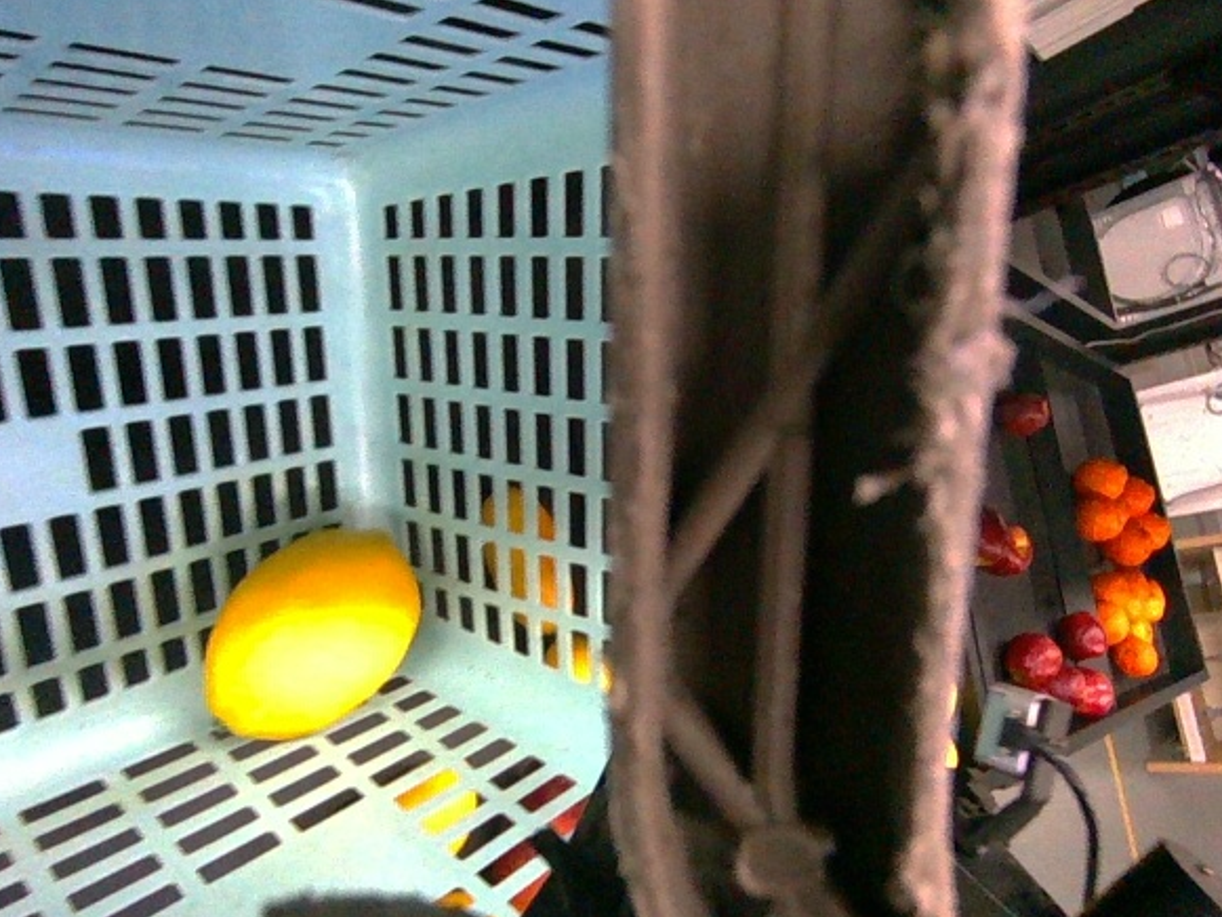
> Does a 20 centimeters opening suffice to grasp the lemon across its width? (yes/no)
yes
> Report the depth value at the basket. In centimeters, please.
26.8 centimeters
> Along the viewing direction, how far away is the lemon, in centimeters?
29.0 centimeters
